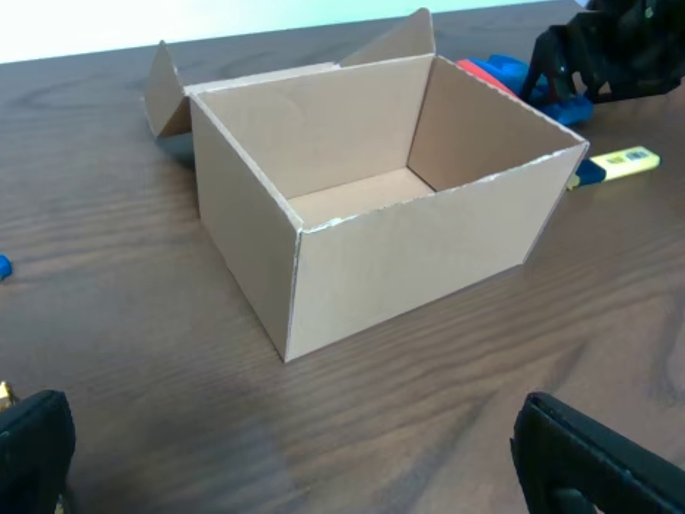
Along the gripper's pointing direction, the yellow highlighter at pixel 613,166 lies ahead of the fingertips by 33.4 cm.
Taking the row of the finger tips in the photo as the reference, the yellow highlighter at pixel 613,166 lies above it.
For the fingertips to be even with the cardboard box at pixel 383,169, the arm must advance 32.4 cm.
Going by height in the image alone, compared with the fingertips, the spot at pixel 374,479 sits lower.
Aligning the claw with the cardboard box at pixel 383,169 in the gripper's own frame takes 7.9 cm right and 4.6 cm down.
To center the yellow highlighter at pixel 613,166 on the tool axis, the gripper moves 28.3 cm right and 4.5 cm down.
